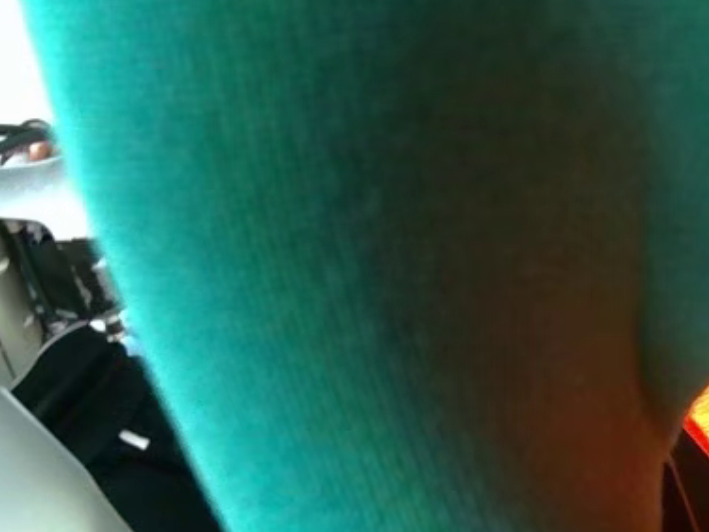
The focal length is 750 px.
**Question:** In this picture, how far from the camera is pixel (x=134, y=61)? (Unit: centimetres) Just the number.
**Answer:** 4.7

**Question:** pixel (x=249, y=194) further than 3 centimetres from cam
Write 1 for yes and 0 for no.
**Answer:** 1

**Question:** What's the camera depth reading for pixel (x=397, y=290)? (Unit: centimetres) Just the number.
**Answer:** 4.9

**Question:** How far does pixel (x=595, y=117) lie from the point of view of this shot? (Unit: centimetres) Just the number.
**Answer:** 5.0

**Question:** Where along the depth axis is pixel (x=170, y=143), counting from the camera? (Unit: centimetres) Just the number.
**Answer:** 4.8

**Question:** how far away is pixel (x=264, y=62) from the camera in this shot
(Unit: centimetres) Just the number.
**Answer:** 4.6

**Question:** Determine the distance from pixel (x=170, y=143) to pixel (x=264, y=62). (Unit: centimetres) Just the number.
**Answer:** 0.8

**Question:** What distance separates pixel (x=397, y=290) from pixel (x=595, y=117)? (Unit: centimetres) Just the number.
**Answer:** 1.8

